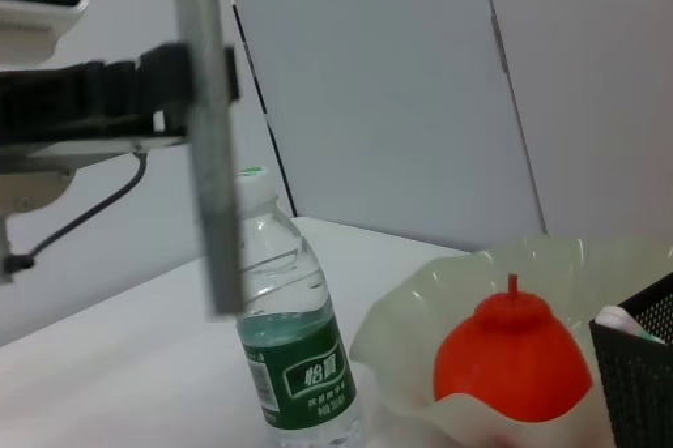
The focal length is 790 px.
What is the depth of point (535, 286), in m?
0.549
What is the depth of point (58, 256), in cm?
88.5
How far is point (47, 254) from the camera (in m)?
0.879
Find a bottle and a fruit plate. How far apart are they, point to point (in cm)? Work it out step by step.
Bottle: pixel (289, 331), depth ≈ 45.6 cm
Fruit plate: pixel (582, 277), depth ≈ 53.7 cm
Gap across the image ≈ 19.8 cm
Depth gap = 53.7 - 45.6 = 8.1 cm
Distance = sqrt(gap across the image^2 + depth gap^2) = sqrt(19.8^2 + 8.1^2) = 21.4 cm
